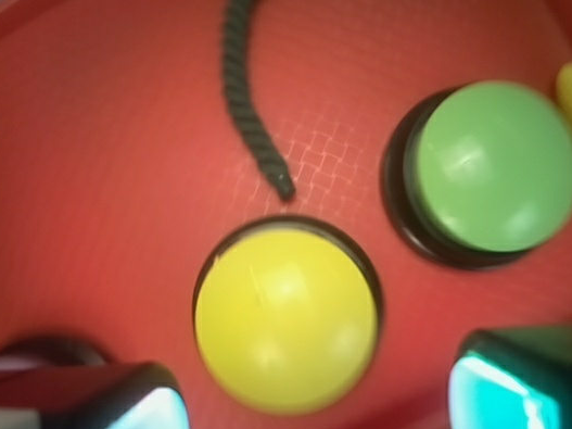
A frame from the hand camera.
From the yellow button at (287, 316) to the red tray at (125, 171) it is 11.3 cm.
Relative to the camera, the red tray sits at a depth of 17.2 cm.
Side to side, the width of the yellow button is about 7.0 cm.
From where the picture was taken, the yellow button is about 13.3 cm away.
